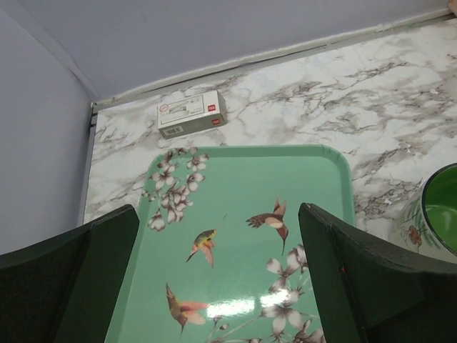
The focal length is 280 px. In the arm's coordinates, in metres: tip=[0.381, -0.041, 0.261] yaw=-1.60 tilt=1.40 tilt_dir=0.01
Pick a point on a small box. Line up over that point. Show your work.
Small box: at (191, 113)
Where the gripper would land: (264, 282)
Offset right in the image ≈ -0.100 m
Offset up in the image ≈ 0.265 m
Image right, in the arm's axes = (cos(yaw), sin(yaw)) = (cos(-1.60), sin(-1.60)) = (-0.029, -1.000)
Image up, in the arm's axes = (-sin(yaw), cos(yaw)) = (1.000, -0.029)
Move = offset right × image right + offset up × image up = -0.100 × (-0.029, -1.000) + 0.265 × (1.000, -0.029) = (0.268, 0.092) m
Target = tip + move = (0.381, -0.041) + (0.268, 0.092) = (0.649, 0.051) m
Distance to move = √(0.268² + 0.092²) = 0.283 m
Lined up before the move (within 0.02 m)? 0.283 ≥ 0.02, so no
